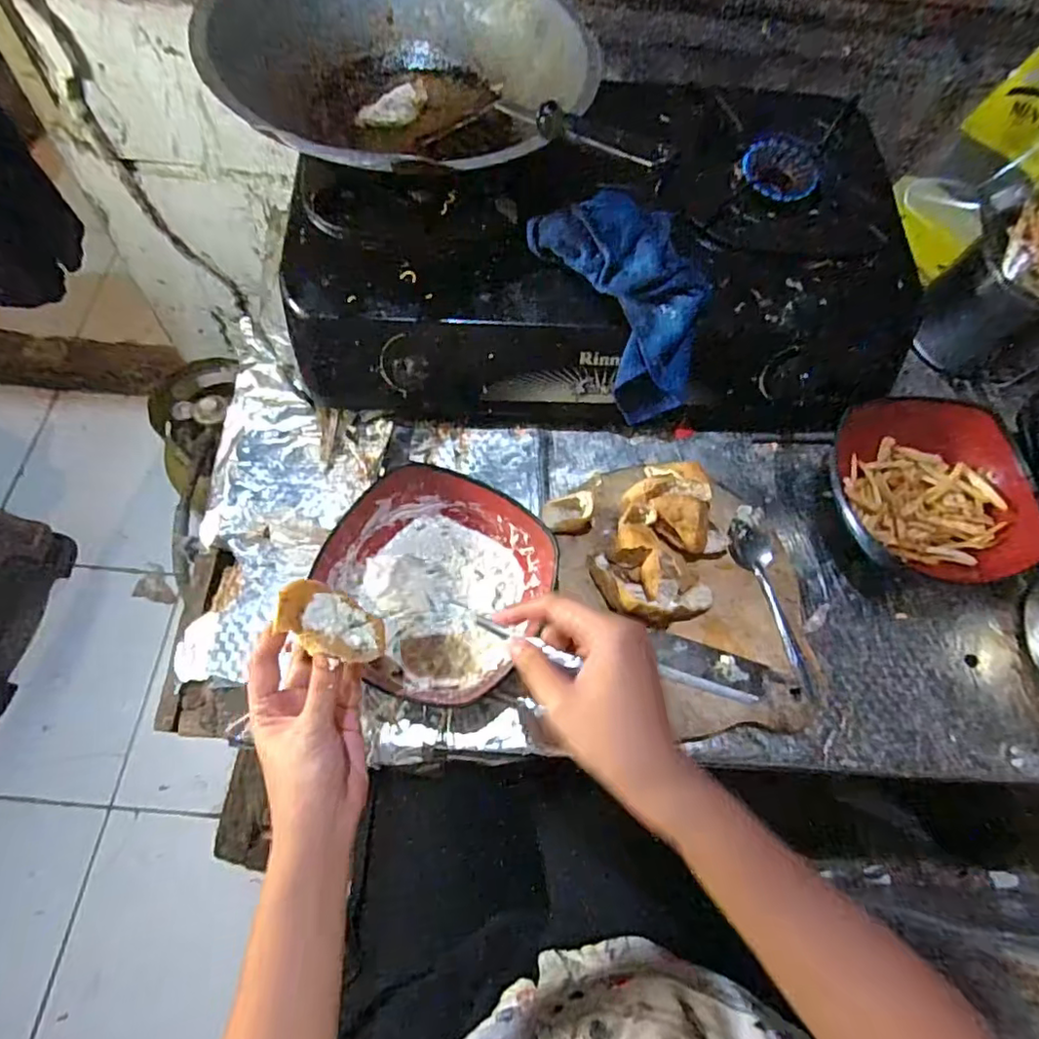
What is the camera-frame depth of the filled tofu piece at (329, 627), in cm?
36.8
